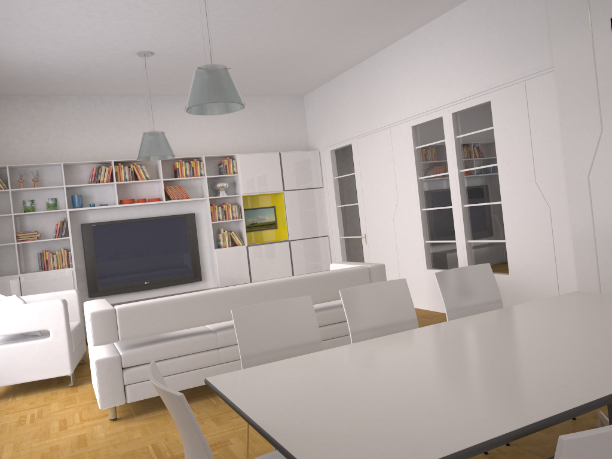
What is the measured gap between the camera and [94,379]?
408 centimetres

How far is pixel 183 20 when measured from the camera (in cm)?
541

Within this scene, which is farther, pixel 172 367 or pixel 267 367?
pixel 172 367

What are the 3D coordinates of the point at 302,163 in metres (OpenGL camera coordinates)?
(-0.07, 0.92, -8.92)

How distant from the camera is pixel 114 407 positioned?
3995mm

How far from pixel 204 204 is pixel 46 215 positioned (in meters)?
2.26

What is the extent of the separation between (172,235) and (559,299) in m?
6.14

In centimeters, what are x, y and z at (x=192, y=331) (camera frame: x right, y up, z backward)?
(-95, -94, -442)

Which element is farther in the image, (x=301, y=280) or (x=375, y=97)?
(x=375, y=97)

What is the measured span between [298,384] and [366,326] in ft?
3.56

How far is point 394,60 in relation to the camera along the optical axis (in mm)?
6959

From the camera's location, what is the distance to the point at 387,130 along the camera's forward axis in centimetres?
725

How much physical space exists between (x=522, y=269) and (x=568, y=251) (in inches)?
23.6

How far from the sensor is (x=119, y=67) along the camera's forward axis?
6687mm

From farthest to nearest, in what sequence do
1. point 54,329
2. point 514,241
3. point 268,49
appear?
point 268,49 → point 514,241 → point 54,329

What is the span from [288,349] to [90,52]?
15.5 feet

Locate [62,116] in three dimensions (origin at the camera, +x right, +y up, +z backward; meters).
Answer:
(-3.55, 1.48, -7.71)

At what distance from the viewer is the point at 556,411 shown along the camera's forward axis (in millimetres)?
1573

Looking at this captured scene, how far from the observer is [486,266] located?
11.8ft

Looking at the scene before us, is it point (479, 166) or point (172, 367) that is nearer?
point (172, 367)

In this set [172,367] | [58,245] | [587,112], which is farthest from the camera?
[58,245]

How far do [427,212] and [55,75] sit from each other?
5043mm

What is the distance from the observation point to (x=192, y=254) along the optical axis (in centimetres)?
827
